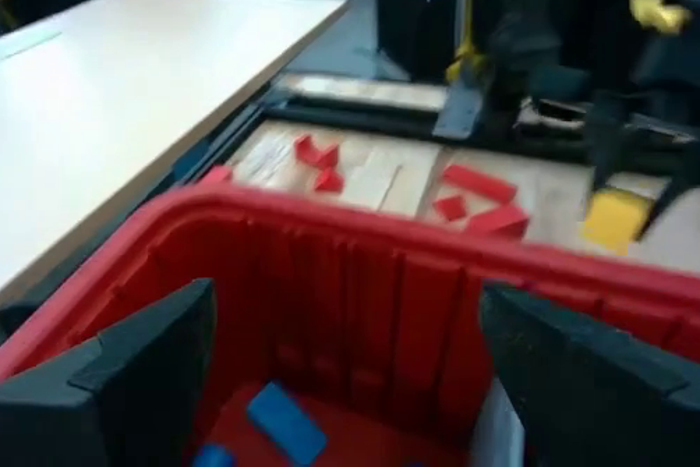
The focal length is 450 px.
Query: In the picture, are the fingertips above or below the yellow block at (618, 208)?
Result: Below
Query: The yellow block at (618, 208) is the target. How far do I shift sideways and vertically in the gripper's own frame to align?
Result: Right: 206 mm; down: 44 mm
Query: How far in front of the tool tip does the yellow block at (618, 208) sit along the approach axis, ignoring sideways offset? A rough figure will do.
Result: 200 mm
